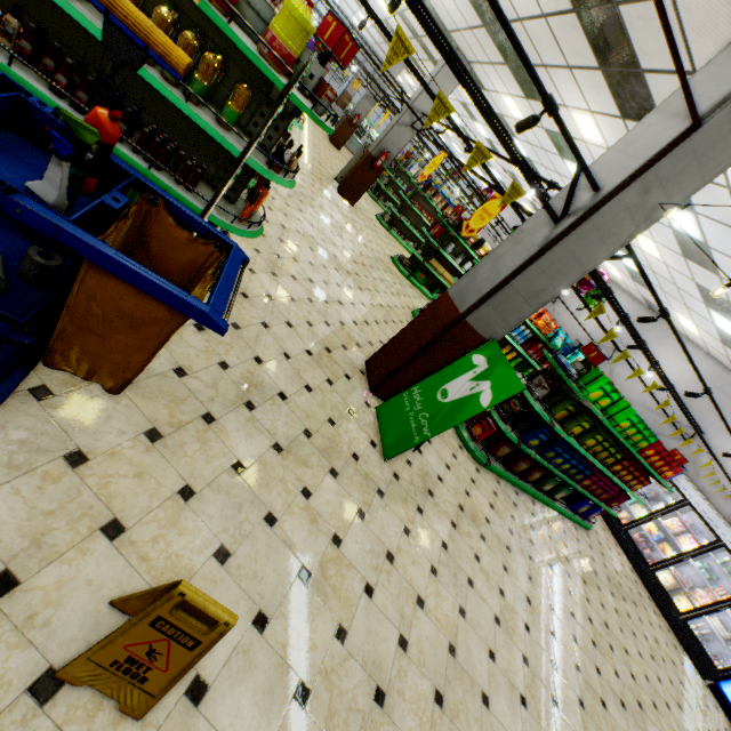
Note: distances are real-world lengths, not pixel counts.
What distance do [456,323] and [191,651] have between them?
3.76 metres

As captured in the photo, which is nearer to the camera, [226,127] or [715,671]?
[226,127]

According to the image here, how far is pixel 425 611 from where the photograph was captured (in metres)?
3.15

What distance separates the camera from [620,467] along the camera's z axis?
6781mm

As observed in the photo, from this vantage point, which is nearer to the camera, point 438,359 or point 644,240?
point 438,359

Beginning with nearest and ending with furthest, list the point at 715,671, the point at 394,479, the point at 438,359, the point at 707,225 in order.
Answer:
the point at 394,479, the point at 438,359, the point at 707,225, the point at 715,671

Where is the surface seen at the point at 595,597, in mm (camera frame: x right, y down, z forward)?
(3884, 3922, 6168)

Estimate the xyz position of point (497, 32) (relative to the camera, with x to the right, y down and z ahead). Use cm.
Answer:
(266, -671, 737)

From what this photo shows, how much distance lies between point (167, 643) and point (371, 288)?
23.8 ft

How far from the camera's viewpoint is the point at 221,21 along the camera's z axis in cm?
239

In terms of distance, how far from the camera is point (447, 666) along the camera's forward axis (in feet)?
9.66

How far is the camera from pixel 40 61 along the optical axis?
2.67 metres

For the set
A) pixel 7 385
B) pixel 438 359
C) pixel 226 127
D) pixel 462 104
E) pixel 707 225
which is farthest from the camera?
pixel 462 104

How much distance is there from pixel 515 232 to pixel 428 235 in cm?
693

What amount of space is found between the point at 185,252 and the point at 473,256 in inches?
436

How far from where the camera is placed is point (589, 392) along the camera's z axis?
18.3 feet

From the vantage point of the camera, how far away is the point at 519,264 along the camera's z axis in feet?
13.1

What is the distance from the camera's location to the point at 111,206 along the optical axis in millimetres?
1515

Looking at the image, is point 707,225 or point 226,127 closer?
point 226,127

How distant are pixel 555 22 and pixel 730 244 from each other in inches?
176

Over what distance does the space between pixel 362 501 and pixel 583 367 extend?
14.0ft

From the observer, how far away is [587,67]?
18.7ft

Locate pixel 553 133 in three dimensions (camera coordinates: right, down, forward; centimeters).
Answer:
(448, -554, 871)
